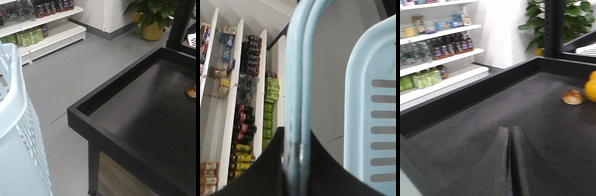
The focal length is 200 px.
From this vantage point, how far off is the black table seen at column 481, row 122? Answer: 63.6 cm.
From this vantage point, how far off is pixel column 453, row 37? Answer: 244.8 cm.
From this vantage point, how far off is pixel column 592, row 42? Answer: 133.3 cm.
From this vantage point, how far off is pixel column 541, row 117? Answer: 62.1 cm.
